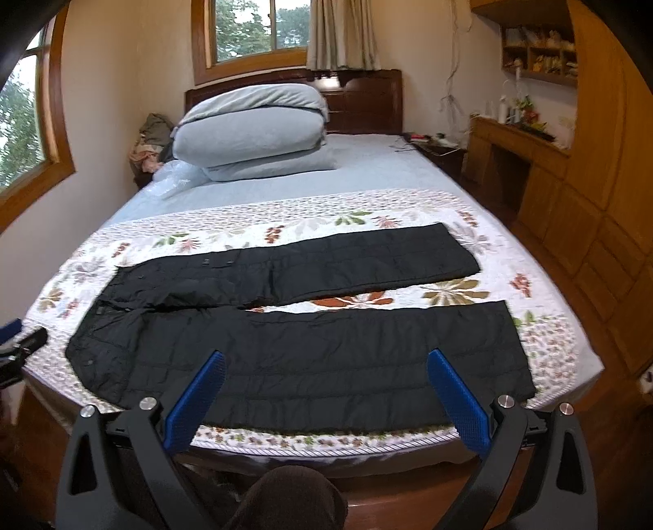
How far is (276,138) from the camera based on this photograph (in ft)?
3.21

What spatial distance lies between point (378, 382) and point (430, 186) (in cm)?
84.0

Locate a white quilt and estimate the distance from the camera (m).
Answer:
[286, 219], 0.745 m

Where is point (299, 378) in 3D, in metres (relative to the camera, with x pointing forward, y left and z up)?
(0.334, 0.036, -0.143)

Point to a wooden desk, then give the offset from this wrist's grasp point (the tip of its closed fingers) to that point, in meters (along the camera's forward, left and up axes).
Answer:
(519,143), offset (1.141, -1.493, 1.062)

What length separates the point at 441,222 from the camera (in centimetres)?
65.2

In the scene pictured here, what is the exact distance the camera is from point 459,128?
1875 mm

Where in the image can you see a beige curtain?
(342,33)

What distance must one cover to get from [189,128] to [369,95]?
59.07 inches

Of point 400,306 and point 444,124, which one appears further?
point 444,124

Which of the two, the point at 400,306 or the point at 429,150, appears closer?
the point at 400,306

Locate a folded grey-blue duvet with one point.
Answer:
[254, 127]

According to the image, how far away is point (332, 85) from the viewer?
5.375 feet

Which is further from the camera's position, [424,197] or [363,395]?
[424,197]

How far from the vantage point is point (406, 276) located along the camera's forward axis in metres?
0.49

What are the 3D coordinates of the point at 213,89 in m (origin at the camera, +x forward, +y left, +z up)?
(1.581, 0.988, 1.667)

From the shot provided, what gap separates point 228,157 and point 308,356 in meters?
1.03

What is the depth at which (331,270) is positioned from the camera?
518mm

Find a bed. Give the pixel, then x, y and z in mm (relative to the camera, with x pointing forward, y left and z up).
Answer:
(408, 171), at (1043, -390, 489)

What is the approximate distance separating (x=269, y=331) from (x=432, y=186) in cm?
84.8

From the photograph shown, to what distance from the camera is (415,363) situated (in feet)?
1.10

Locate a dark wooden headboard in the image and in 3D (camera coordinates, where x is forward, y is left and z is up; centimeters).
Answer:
(362,103), at (169.1, -31.3, 144.0)

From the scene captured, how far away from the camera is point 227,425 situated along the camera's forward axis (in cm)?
28.6
